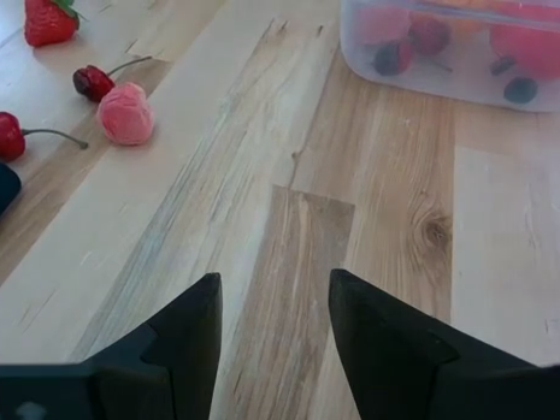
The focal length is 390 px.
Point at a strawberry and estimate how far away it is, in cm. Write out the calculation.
Location: (60, 24)
Edge pixels: (25, 23), (78, 23)
Size in the image = 78 - 25 = 53 px
Real size ≈ 3.4 cm
Depth = focal length * real size / size in the image = 390 * 3.4 / 53 = 25.0 cm
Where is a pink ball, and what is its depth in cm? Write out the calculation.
Location: (125, 113)
Edge pixels: (114, 89), (137, 143)
Size in the image = sqrt((137 - 114)^2 + (143 - 89)^2) = 59 px
Real size ≈ 3.0 cm
Depth = focal length * real size / size in the image = 390 * 3.0 / 59 = 19.8 cm
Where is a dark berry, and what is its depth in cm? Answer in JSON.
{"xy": [520, 89], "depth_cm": 21.7}
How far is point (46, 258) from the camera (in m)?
0.17
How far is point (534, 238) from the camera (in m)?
0.17
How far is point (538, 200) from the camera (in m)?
0.18
